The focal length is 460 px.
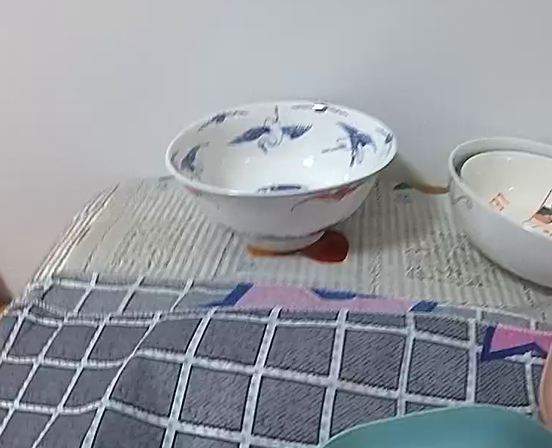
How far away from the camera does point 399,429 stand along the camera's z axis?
0.194 metres

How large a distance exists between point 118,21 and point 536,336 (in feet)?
1.561

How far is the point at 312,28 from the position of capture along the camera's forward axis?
0.405 meters

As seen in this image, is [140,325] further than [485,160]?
No

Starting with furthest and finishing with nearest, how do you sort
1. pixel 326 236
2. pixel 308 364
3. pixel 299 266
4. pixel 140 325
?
pixel 326 236, pixel 299 266, pixel 140 325, pixel 308 364

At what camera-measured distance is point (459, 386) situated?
242 millimetres

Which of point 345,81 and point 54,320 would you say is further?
point 345,81

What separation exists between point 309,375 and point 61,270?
250 mm

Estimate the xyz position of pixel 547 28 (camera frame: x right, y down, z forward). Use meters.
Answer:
(0.235, -0.207, 0.353)

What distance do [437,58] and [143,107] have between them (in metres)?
0.297

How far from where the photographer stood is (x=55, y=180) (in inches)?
20.91

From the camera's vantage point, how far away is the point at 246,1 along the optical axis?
15.76 inches

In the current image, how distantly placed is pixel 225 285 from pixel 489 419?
206 mm

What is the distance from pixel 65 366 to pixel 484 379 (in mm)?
275

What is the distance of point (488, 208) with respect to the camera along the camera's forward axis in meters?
0.291

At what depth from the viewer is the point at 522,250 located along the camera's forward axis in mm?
281

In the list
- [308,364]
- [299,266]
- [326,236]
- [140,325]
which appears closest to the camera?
[308,364]

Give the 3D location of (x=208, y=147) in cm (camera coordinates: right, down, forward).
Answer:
(-6.2, -7.1, 40.8)

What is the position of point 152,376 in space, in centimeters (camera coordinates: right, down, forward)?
(-7.4, 8.3, 24.9)

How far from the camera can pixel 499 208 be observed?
1.290ft

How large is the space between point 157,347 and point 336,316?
112 mm

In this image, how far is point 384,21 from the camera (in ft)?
1.278

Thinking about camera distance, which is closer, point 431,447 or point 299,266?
point 431,447
